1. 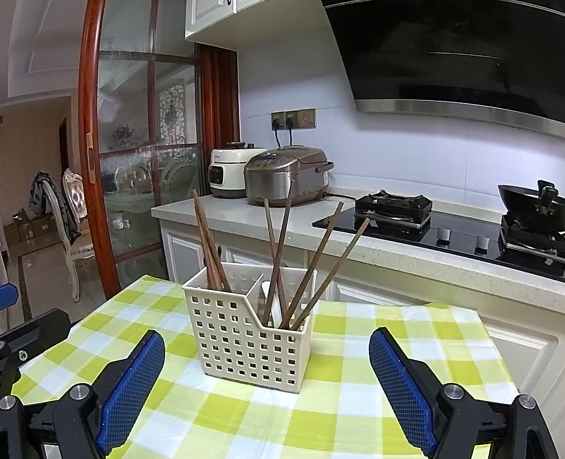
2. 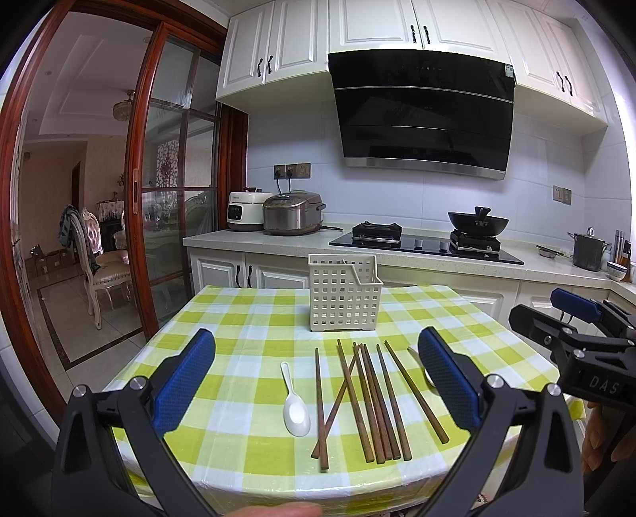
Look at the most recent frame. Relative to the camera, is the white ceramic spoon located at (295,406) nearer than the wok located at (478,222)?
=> yes
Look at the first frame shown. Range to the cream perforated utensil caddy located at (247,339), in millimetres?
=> 319 millimetres
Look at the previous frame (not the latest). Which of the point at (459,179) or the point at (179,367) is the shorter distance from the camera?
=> the point at (179,367)
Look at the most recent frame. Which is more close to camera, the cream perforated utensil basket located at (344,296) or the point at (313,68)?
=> the cream perforated utensil basket located at (344,296)
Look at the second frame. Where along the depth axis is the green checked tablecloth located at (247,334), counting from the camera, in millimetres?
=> 477 millimetres
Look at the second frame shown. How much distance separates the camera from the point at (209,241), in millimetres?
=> 1083 millimetres
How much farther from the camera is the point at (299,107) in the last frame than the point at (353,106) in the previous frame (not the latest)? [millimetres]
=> 229 millimetres
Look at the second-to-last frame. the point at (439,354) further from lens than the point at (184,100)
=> no
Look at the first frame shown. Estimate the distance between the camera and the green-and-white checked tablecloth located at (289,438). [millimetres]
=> 260 millimetres
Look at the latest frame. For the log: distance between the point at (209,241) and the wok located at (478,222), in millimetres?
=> 1192 millimetres
